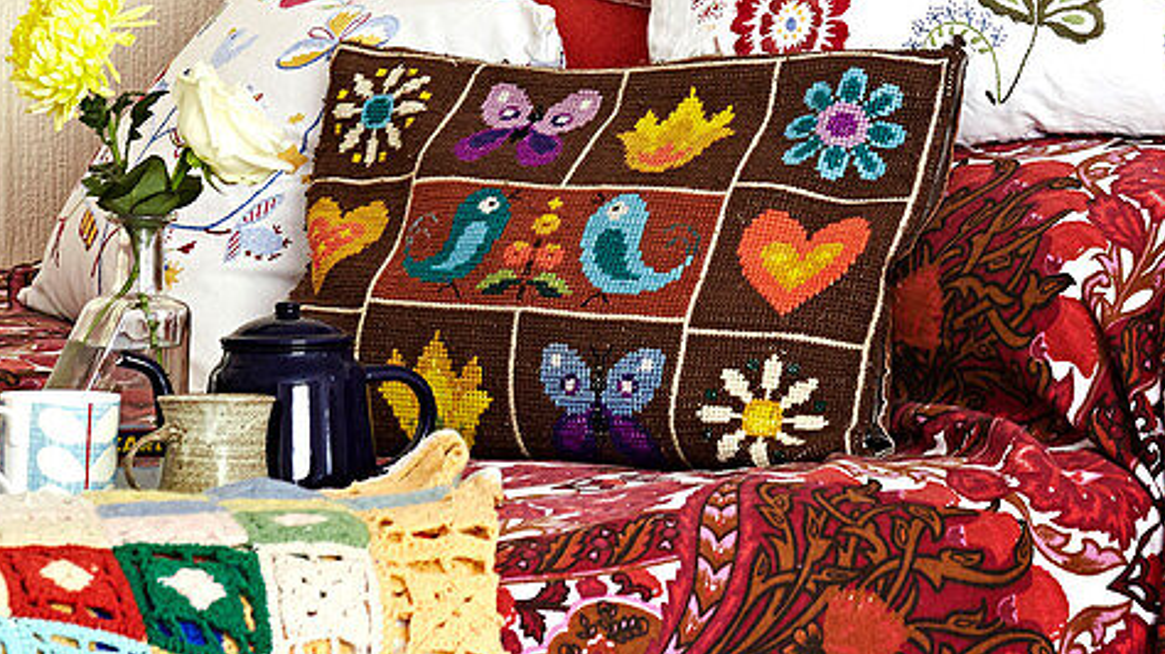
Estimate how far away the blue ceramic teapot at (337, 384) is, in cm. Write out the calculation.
Opposite edges: (264, 317), (372, 476)
Real size ≈ 12.2 cm
Size in the image = √((372 − 264)² + (476 − 317)²) = 192 px
Focal length ≈ 3010 px
Depth = focal length × real size ÷ size in the image = 3010 × 12.2 ÷ 192 = 191.3 cm
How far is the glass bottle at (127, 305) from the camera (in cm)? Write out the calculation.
Opposite edges: (166, 217), (166, 383)
Real size ≈ 11.1 cm
Size in the image = 383 − 217 = 166 px
Depth = focal length × real size ÷ size in the image = 3010 × 11.1 ÷ 166 = 201.3 cm
